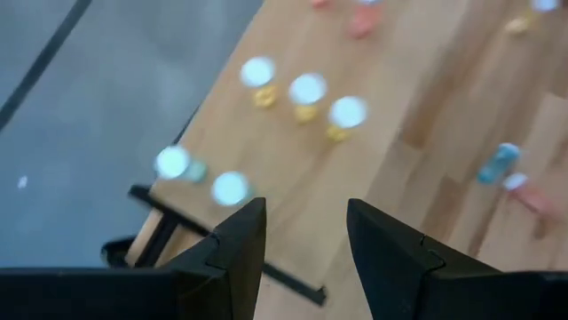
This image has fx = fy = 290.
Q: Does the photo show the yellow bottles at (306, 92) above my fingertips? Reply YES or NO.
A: YES.
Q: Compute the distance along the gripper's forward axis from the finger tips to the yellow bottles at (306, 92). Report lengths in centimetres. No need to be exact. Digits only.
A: 15
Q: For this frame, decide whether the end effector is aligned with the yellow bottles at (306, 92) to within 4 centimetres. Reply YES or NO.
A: YES.
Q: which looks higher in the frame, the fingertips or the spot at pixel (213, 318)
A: The fingertips.
